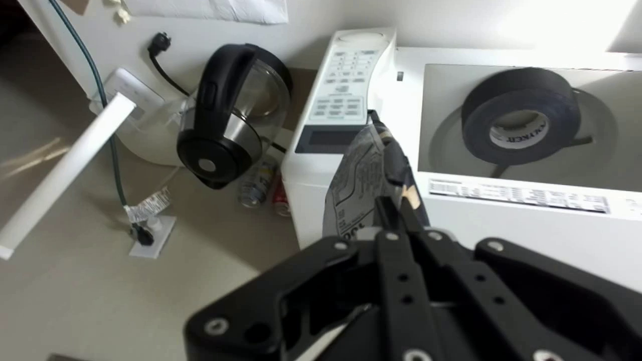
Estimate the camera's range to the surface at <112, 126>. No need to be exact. Close to 58 cm.
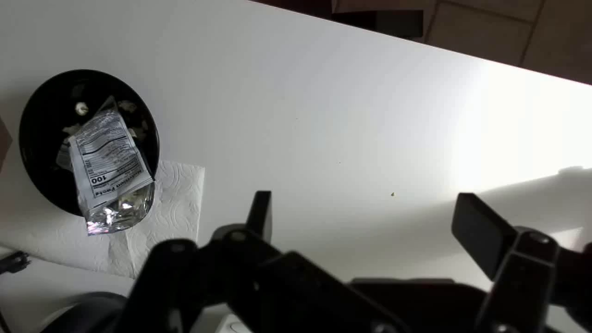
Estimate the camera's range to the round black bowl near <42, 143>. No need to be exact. Close to 45 cm.
